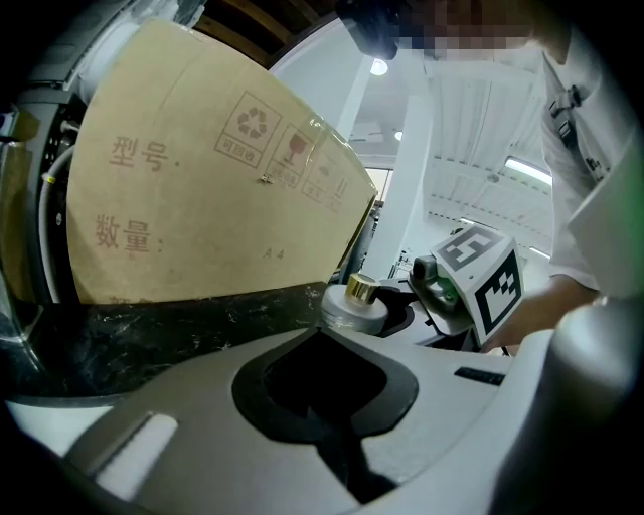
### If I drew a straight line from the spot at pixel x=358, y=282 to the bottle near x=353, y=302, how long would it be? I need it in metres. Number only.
0.02

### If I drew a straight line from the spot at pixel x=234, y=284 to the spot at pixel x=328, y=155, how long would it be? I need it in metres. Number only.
0.24

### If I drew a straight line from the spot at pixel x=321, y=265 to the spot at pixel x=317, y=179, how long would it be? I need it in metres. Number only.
0.20

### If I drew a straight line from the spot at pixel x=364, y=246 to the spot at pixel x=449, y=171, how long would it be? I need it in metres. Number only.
2.75

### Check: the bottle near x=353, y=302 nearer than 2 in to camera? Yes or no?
No

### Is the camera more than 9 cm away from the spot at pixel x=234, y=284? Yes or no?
Yes

